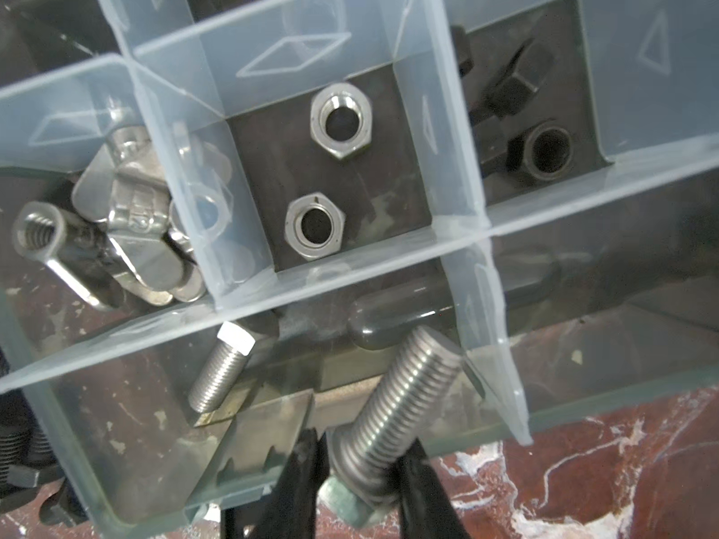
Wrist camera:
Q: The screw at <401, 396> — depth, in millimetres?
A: I'd estimate 77 millimetres.
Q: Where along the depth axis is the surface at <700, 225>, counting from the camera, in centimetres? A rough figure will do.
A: The depth is 14 centimetres.
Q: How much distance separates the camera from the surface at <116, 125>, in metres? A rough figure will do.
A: About 0.10 metres from the camera.
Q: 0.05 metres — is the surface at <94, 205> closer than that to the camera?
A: no
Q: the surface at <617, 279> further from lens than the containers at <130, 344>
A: yes
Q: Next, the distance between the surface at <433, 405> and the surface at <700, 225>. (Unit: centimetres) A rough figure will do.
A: That's roughly 15 centimetres.
